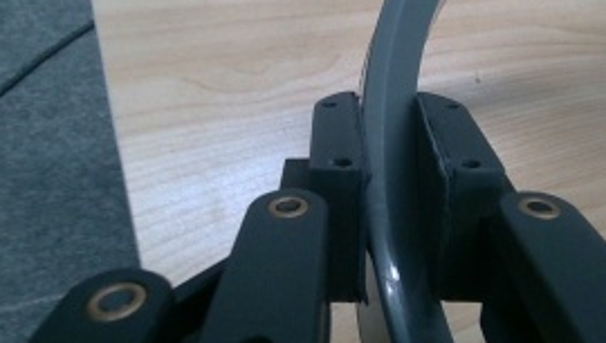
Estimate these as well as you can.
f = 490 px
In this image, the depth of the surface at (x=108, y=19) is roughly 23 cm.
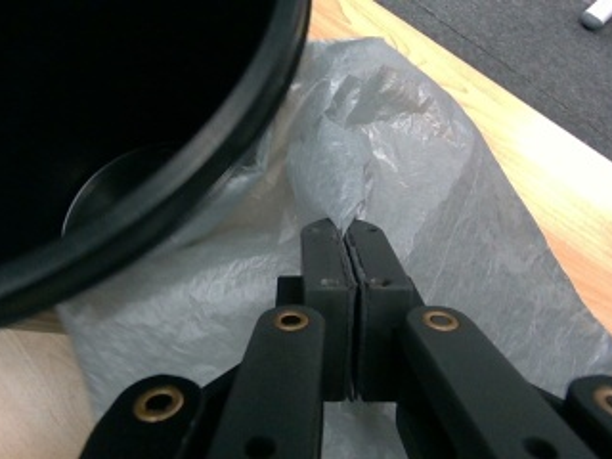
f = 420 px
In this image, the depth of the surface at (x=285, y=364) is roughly 6 cm.
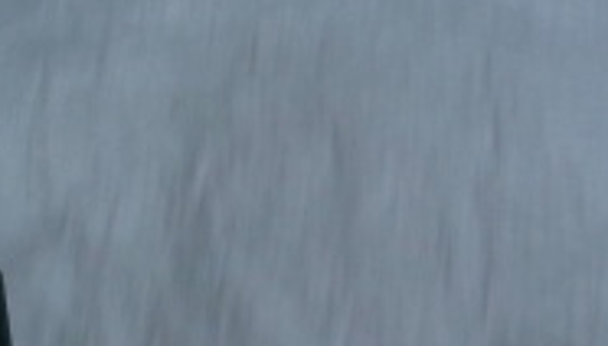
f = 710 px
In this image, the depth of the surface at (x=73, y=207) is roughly 16 cm.
